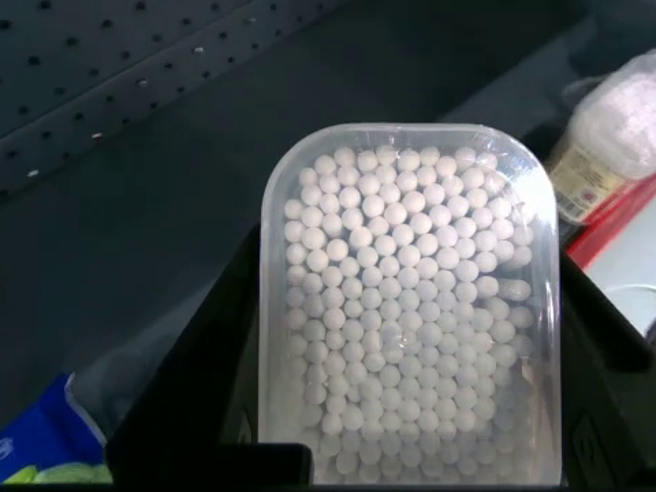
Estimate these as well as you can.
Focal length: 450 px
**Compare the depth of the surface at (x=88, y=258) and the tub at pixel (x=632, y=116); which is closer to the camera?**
The tub at pixel (x=632, y=116), it seems.

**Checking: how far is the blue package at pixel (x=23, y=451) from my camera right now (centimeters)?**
Close to 22.8 centimeters.

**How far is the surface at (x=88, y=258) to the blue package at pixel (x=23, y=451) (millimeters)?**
Approximately 126 millimeters.

